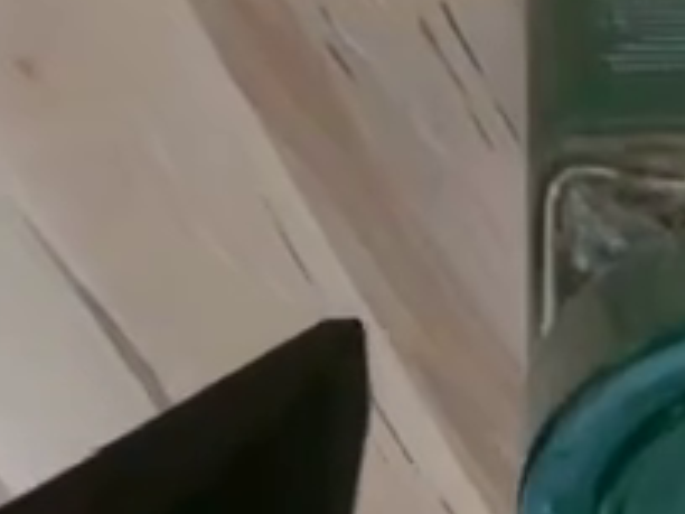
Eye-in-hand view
Along the camera's viewing axis, the spot at 659,136 is 10.7 centimetres out.
The spot at 579,129 appears at a camera distance of 11.2 centimetres.
Weighing the spot at 52,293 against the spot at 619,445 for camera distance, the nearer is the spot at 619,445.
